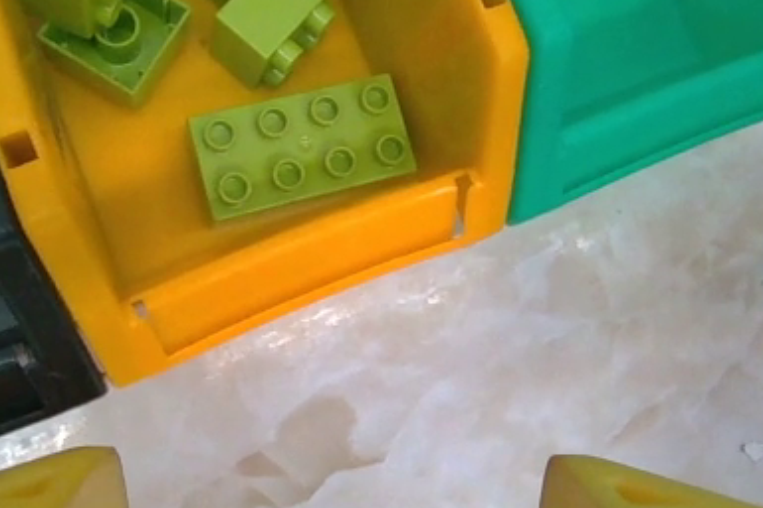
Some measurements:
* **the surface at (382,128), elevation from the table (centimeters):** 2
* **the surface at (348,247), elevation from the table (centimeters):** 4
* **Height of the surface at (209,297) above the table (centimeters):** 4
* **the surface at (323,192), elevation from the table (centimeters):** 2
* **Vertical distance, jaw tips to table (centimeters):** 15
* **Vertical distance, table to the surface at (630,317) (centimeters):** 0
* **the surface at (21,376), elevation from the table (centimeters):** 4
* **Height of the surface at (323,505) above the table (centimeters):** 0
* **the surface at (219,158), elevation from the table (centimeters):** 2
